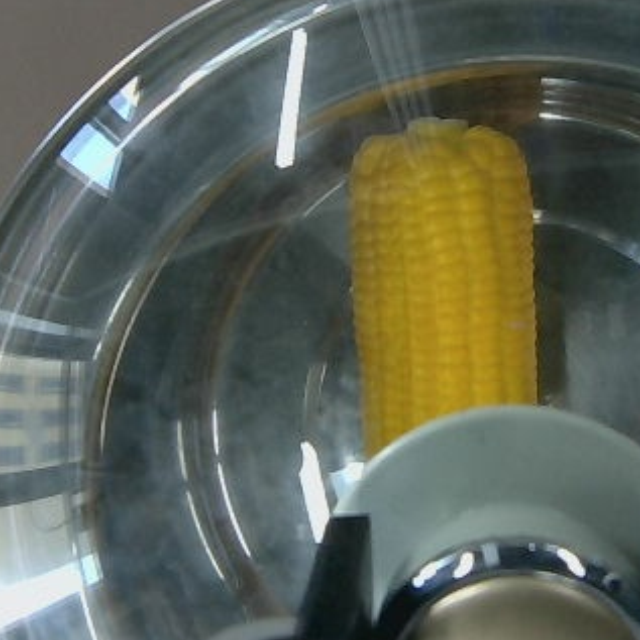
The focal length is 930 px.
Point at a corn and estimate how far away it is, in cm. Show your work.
Pixel: (443, 281)
Opposite edges: (351, 288), (534, 280)
Span in the image = sqrt((534 - 351)^2 + (288 - 280)^2) = 183 px
True span: about 4.9 cm
Depth = focal length * true span / span in the image = 930 * 4.9 / 183 = 24.9 cm
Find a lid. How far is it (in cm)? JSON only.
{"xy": [154, 342], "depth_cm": 23.1}
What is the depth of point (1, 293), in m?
0.20
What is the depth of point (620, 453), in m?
0.15
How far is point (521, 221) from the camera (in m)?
0.24
